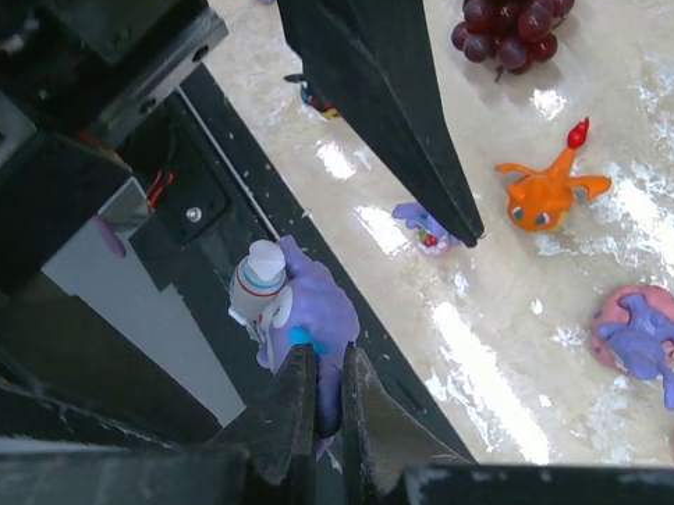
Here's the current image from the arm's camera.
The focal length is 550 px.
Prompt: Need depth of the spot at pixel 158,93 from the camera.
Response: 0.143m

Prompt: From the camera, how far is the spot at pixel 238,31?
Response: 0.508m

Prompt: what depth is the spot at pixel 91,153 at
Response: 0.125m

